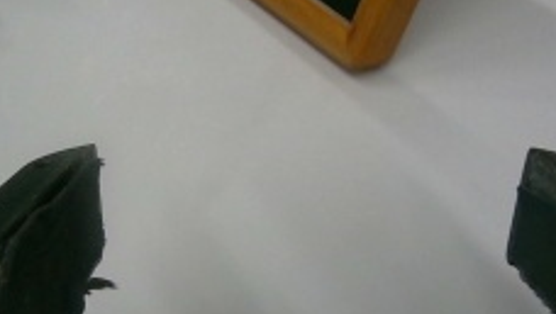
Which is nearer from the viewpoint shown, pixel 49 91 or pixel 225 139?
pixel 225 139

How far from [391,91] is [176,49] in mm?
99

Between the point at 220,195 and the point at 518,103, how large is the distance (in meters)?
0.124

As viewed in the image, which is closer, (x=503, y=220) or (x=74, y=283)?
(x=74, y=283)

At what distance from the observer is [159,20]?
25.9 centimetres

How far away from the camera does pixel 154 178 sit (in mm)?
194

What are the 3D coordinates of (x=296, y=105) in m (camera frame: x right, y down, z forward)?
(0.007, -0.021, 0.217)

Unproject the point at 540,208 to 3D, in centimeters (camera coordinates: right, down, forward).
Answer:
(4.3, 0.8, 9.0)

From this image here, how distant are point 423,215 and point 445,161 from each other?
1.04 inches

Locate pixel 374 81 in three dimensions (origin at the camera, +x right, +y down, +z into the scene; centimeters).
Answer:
(4.0, -3.2, 22.6)

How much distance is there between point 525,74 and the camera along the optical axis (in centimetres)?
22.6

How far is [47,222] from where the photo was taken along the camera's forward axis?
72 millimetres

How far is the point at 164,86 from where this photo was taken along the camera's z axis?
227 millimetres

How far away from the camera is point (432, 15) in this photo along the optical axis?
0.256 m

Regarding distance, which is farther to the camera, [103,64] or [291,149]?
[103,64]

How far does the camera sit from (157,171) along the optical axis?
0.643 ft

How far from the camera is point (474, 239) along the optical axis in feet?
0.572

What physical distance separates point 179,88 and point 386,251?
11.1cm

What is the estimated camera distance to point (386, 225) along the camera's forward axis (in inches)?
7.03

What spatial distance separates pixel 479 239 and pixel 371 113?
65 mm

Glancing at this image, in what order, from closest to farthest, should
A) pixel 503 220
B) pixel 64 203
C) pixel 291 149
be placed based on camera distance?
pixel 64 203 < pixel 503 220 < pixel 291 149

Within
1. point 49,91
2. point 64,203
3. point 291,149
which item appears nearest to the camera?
point 64,203

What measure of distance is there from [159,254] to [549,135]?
0.491 ft
